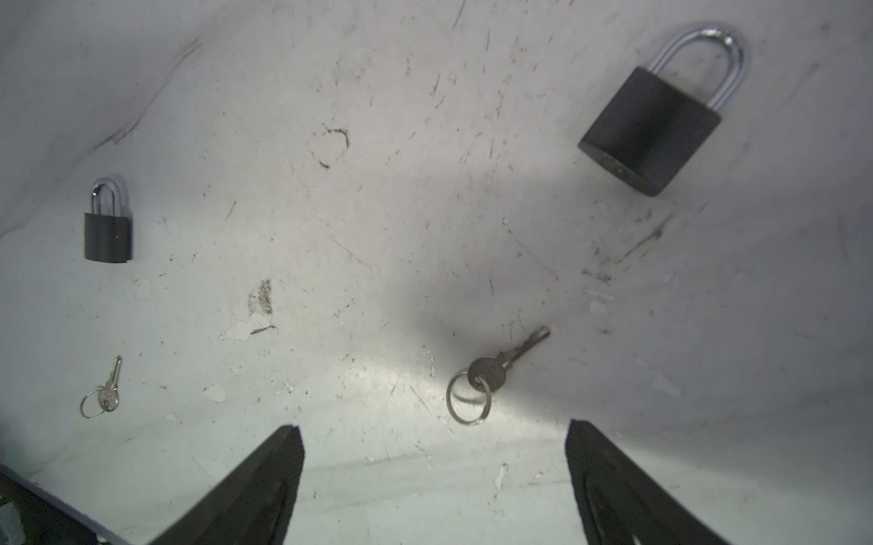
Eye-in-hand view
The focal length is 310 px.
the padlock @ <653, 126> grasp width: 3cm.
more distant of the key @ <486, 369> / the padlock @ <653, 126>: The key.
